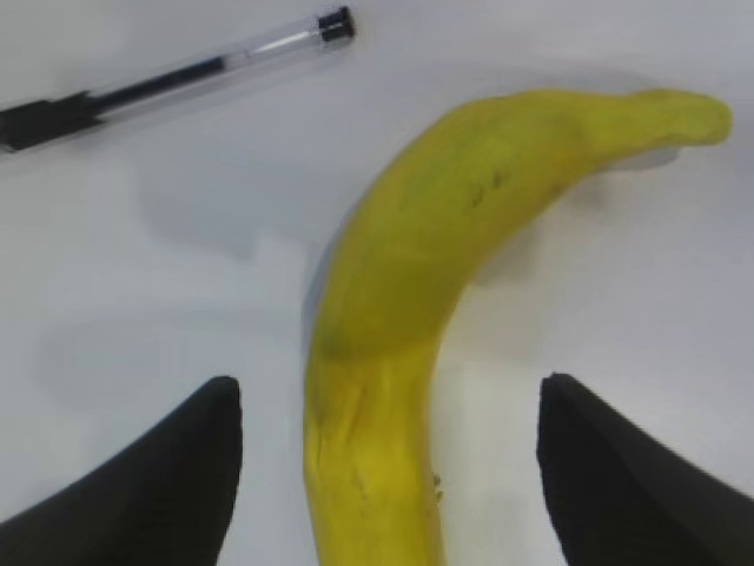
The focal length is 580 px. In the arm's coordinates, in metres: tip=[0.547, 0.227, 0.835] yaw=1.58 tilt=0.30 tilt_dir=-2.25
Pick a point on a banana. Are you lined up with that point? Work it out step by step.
Banana: at (411, 284)
Where the gripper would land: (407, 379)
Offset right in the picture ≈ 0.001 m
Offset up in the picture ≈ 0.024 m
Picture right, in the arm's axes = (cos(yaw), sin(yaw)) = (cos(1.58), sin(1.58)) = (-0.009, 1.000)
Picture up, in the arm's axes = (-sin(yaw), cos(yaw)) = (-1.000, -0.009)
Move = offset right · picture right + offset up · picture up = 0.001 · (-0.009, 1.000) + 0.024 · (-1.000, -0.009) = (-0.024, 0.001) m
Goal = tip + move = (0.547, 0.227) + (-0.024, 0.001) = (0.523, 0.228) m
Distance to move = √((-0.024)² + 0.001²) = 0.024 m
Lined up (within 0.02 m)? 0.024 ≥ 0.02, so no
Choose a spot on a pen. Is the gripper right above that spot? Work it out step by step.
Pen: at (176, 76)
Where the gripper would land: (407, 379)
Offset right in the picture ≈ -0.077 m
Offset up in the picture ≈ 0.077 m
Picture right, in the arm's axes = (cos(yaw), sin(yaw)) = (cos(1.58), sin(1.58)) = (-0.009, 1.000)
Picture up, in the arm's axes = (-sin(yaw), cos(yaw)) = (-1.000, -0.009)
Move = offset right · picture right + offset up · picture up = -0.077 · (-0.009, 1.000) + 0.077 · (-1.000, -0.009) = (-0.076, -0.078) m
Goal = tip + move = (0.547, 0.227) + (-0.076, -0.078) = (0.471, 0.149) m
Distance to move = √((-0.076)² + (-0.078)²) = 0.109 m
Lined up (within 0.02 m)? 0.109 ≥ 0.02, so no
